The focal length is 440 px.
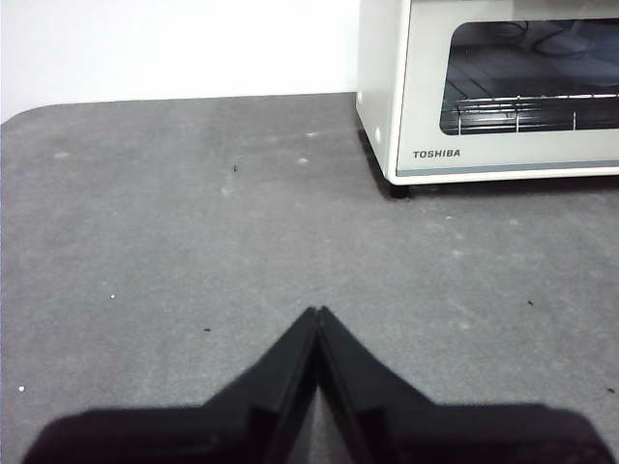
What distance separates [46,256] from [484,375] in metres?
0.332

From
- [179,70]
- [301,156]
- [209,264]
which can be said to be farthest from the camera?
[179,70]

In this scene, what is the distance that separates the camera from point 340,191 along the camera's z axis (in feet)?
1.429

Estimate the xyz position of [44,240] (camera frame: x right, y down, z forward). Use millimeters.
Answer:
(-229, 6, 372)

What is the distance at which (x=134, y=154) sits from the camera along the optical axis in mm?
518

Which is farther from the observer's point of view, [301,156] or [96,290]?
[301,156]

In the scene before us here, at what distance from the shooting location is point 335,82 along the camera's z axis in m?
0.705

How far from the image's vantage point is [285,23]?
651 millimetres

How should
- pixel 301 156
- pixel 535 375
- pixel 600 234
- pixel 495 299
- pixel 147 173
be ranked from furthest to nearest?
pixel 301 156, pixel 147 173, pixel 600 234, pixel 495 299, pixel 535 375

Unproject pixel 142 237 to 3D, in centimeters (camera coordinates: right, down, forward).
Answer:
(-14.7, 0.4, 37.2)

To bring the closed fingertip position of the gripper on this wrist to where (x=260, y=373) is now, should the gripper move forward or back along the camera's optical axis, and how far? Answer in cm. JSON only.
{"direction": "back", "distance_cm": 3.3}

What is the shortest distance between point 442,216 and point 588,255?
11.6 cm

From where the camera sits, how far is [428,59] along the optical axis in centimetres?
33.6

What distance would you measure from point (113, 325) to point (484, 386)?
9.10 inches

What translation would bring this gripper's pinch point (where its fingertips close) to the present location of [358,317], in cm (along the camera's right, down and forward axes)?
(2.7, 2.7, 16.9)

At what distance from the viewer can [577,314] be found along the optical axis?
29.0 centimetres

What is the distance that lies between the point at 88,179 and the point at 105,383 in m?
0.284

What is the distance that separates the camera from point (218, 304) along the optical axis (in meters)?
0.303

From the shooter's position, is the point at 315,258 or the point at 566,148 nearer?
the point at 315,258

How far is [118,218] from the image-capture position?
39.8cm

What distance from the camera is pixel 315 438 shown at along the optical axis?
0.220m

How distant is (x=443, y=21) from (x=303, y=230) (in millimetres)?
193

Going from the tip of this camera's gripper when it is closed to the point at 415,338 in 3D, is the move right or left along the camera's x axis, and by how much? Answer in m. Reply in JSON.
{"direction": "right", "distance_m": 0.061}

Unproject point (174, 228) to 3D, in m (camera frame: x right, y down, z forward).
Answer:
(-0.124, -0.003, 0.384)

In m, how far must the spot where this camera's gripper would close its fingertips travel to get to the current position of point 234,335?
0.169

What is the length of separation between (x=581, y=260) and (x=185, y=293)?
0.298 metres
